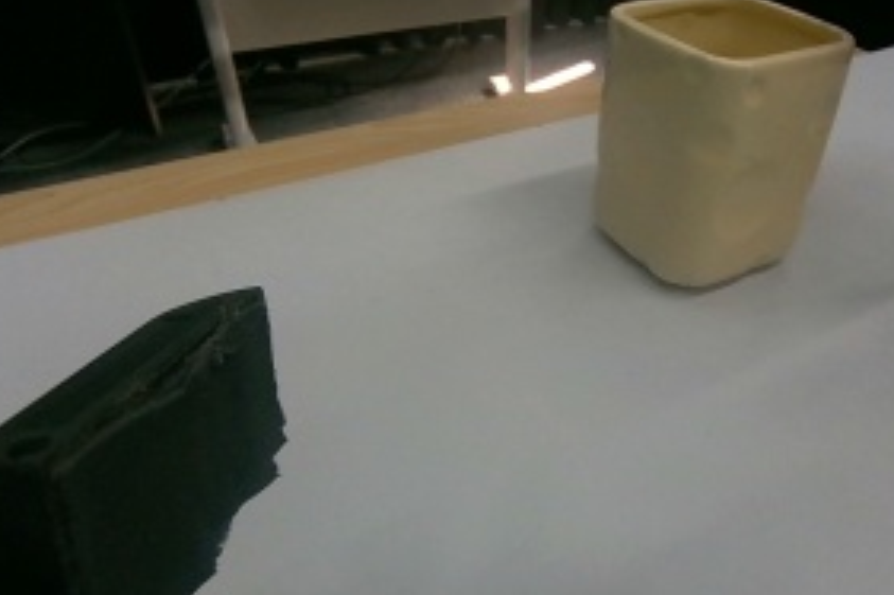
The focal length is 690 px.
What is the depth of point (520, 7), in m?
1.802
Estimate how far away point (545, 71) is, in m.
2.163
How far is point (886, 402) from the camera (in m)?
0.275
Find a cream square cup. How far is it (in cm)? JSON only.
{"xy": [726, 65], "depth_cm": 25.3}
